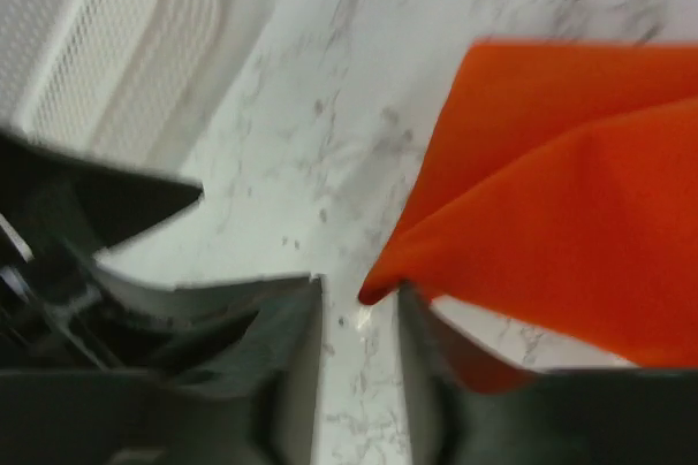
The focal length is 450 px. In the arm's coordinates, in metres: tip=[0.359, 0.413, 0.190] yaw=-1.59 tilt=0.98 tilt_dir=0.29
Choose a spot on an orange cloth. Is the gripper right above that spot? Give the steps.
Orange cloth: pixel (611, 180)
Where the gripper would land: (468, 267)
Error right in the picture ≈ 0.083 m
Error up in the picture ≈ 0.046 m
Picture right, in the arm's axes = (cos(yaw), sin(yaw)) = (cos(-1.59), sin(-1.59)) = (-0.019, -1.000)
Picture up, in the arm's axes = (-sin(yaw), cos(yaw)) = (1.000, -0.019)
Move = error right × picture right + error up × picture up = 0.083 × (-0.019, -1.000) + 0.046 × (1.000, -0.019) = (0.044, -0.084) m
Goal = tip + move = (0.359, 0.413) + (0.044, -0.084) = (0.403, 0.329) m
Length of the move = √(0.044² + (-0.084)²) = 0.095 m
Lined up (within 0.02 m)? 0.095 ≥ 0.02, so no
